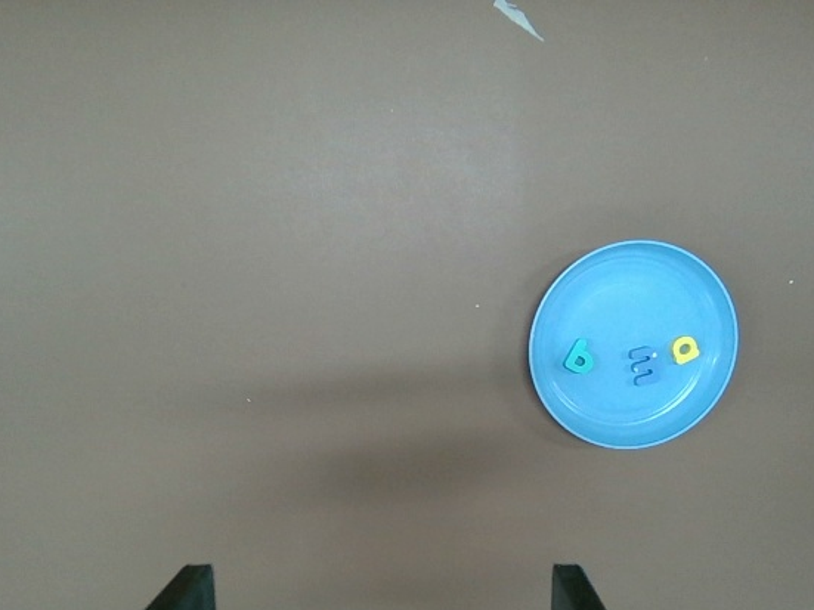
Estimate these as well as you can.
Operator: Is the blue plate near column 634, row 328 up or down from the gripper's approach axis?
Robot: up
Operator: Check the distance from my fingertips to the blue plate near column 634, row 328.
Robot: about 449 millimetres
